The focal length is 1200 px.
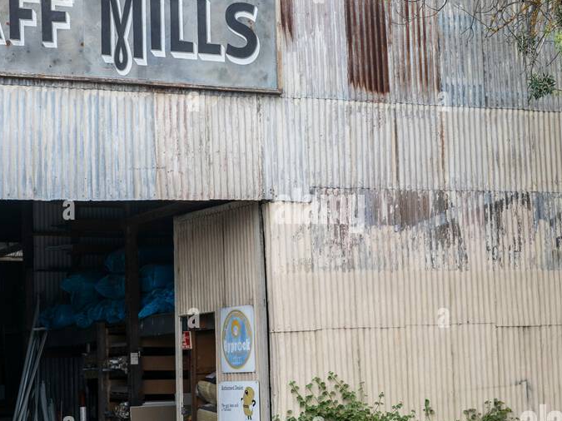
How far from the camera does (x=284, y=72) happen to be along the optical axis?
14.4m

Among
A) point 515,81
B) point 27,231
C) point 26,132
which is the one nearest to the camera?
point 26,132

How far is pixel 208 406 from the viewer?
50.2 ft

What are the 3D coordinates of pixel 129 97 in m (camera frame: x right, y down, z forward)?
(-1.70, -1.26, 13.58)

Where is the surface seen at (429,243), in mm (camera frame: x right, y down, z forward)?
(1846, 409, 14904)

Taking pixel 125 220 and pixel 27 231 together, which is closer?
pixel 125 220

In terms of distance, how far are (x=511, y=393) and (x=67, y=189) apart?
616cm

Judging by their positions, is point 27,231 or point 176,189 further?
point 27,231

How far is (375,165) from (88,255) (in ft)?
24.5

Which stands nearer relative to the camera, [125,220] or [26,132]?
[26,132]

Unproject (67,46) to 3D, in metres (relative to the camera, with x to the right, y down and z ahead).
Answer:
(-2.35, -1.80, 13.34)

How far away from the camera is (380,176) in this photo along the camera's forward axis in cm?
1474

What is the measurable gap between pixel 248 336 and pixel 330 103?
9.78 ft

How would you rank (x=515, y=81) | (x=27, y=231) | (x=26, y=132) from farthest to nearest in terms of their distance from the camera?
(x=27, y=231) > (x=515, y=81) > (x=26, y=132)

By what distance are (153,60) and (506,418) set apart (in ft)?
20.3

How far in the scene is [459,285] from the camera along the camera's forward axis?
14999 millimetres

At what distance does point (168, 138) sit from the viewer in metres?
13.7

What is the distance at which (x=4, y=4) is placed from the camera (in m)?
13.1

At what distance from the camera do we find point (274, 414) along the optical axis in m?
13.8

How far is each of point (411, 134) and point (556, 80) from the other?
8.12 feet

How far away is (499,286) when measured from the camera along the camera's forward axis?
50.0 ft

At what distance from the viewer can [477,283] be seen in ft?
49.6

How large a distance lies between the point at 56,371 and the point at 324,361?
8442mm
